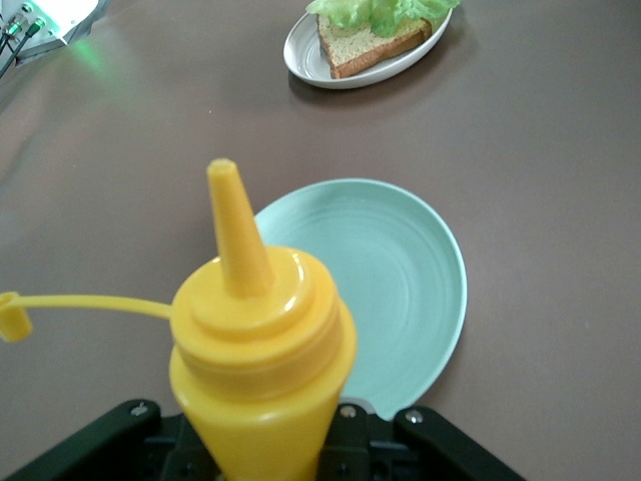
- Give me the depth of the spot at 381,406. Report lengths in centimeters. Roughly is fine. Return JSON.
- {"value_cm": 23}
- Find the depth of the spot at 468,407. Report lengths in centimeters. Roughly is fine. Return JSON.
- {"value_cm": 23}
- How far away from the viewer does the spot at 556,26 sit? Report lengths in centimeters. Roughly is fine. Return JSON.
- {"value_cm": 38}
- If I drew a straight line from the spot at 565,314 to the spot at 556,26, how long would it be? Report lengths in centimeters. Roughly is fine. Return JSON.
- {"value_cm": 30}
